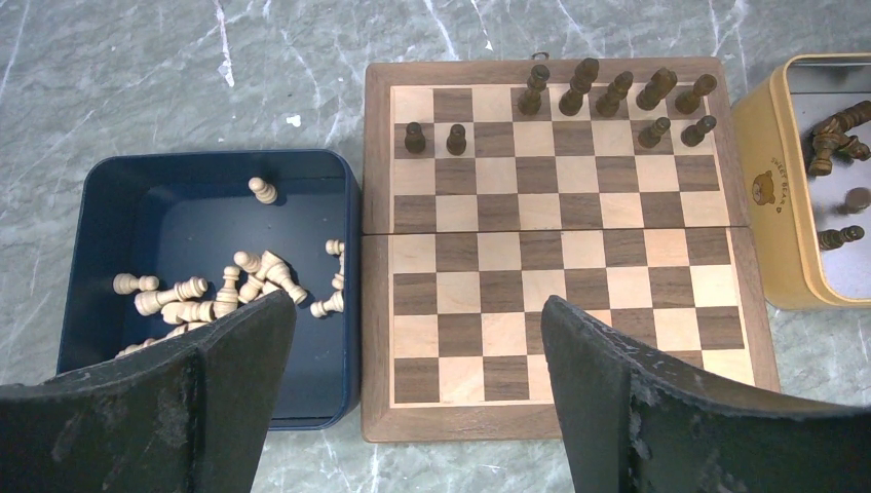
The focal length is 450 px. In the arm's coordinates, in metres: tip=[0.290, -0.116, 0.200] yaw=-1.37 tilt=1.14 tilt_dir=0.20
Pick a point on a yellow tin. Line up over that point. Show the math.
Yellow tin: at (811, 279)
Going straight down, the gripper lands at: (424, 334)
Offset right in the image: about 0.261 m
Offset up in the image: about 0.037 m
Image right, in the arm's axes = (cos(yaw), sin(yaw)) = (cos(-1.37), sin(-1.37)) = (0.199, -0.980)
Image up, in the arm's axes = (-sin(yaw), cos(yaw)) = (0.980, 0.199)
Move = offset right * image right + offset up * image up = 0.261 * (0.199, -0.980) + 0.037 * (0.980, 0.199) = (0.088, -0.248) m
New position = tip + move = (0.290, -0.116) + (0.088, -0.248) = (0.378, -0.364) m
Distance to move = sqrt(0.088^2 + (-0.248)^2) = 0.263 m
Lined up to begin with (within 0.02 m)? 0.263 >= 0.02, so no
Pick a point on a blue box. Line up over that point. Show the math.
Blue box: at (174, 215)
Going straight down, the gripper lands at: (424, 334)
Offset right in the image: about -0.204 m
Offset up in the image: about 0.092 m
Image right, in the arm's axes = (cos(yaw), sin(yaw)) = (cos(-1.37), sin(-1.37)) = (0.199, -0.980)
Image up, in the arm's axes = (-sin(yaw), cos(yaw)) = (0.980, 0.199)
Move = offset right * image right + offset up * image up = -0.204 * (0.199, -0.980) + 0.092 * (0.980, 0.199) = (0.050, 0.218) m
New position = tip + move = (0.290, -0.116) + (0.050, 0.218) = (0.340, 0.102) m
Distance to move = sqrt(0.050^2 + 0.218^2) = 0.224 m
Lined up to begin with (within 0.02 m)? 0.224 >= 0.02, so no
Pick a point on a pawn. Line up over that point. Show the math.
Pawn: at (693, 134)
Going straight down, the gripper lands at: (424, 334)
Offset right in the image: about 0.201 m
Offset up in the image: about 0.149 m
Image right, in the arm's axes = (cos(yaw), sin(yaw)) = (cos(-1.37), sin(-1.37)) = (0.199, -0.980)
Image up, in the arm's axes = (-sin(yaw), cos(yaw)) = (0.980, 0.199)
Move = offset right * image right + offset up * image up = 0.201 * (0.199, -0.980) + 0.149 * (0.980, 0.199) = (0.186, -0.167) m
New position = tip + move = (0.290, -0.116) + (0.186, -0.167) = (0.476, -0.283) m
Distance to move = sqrt(0.186^2 + (-0.167)^2) = 0.250 m
Lined up to begin with (within 0.02 m)? 0.250 >= 0.02, so no
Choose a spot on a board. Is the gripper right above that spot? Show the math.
Board: at (578, 216)
Going straight down, the gripper lands at: (424, 334)
Offset right in the image: about 0.113 m
Offset up in the image: about 0.087 m
Image right, in the arm's axes = (cos(yaw), sin(yaw)) = (cos(-1.37), sin(-1.37)) = (0.199, -0.980)
Image up, in the arm's axes = (-sin(yaw), cos(yaw)) = (0.980, 0.199)
Move = offset right * image right + offset up * image up = 0.113 * (0.199, -0.980) + 0.087 * (0.980, 0.199) = (0.108, -0.093) m
New position = tip + move = (0.290, -0.116) + (0.108, -0.093) = (0.398, -0.209) m
Distance to move = sqrt(0.108^2 + (-0.093)^2) = 0.143 m
Lined up (within 0.02 m)? 0.143 >= 0.02, so no
